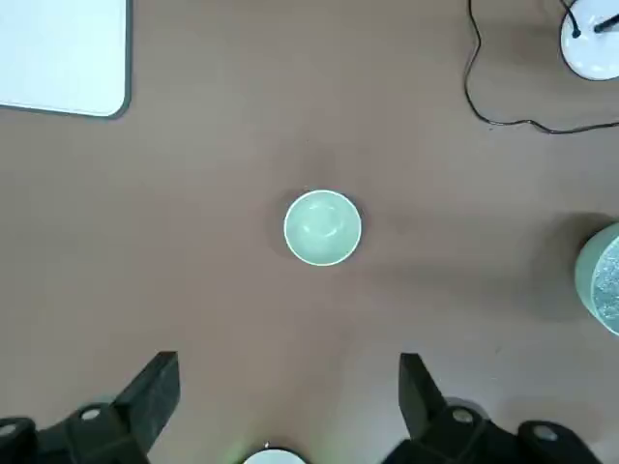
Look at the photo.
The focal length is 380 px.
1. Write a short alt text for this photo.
A small mint-green bowl sits on a plain brownish surface, with dark robot gripper parts at the bottom edge.
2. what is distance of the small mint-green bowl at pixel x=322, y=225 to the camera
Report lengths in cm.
It's roughly 62.7 centimeters from the lens.
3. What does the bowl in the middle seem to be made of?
Glossy ceramic or plastic
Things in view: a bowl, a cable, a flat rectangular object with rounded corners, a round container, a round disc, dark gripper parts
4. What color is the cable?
Black
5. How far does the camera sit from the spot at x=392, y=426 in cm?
It's 71.6 centimeters away.
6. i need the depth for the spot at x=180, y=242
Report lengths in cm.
It's about 64.5 centimeters away.
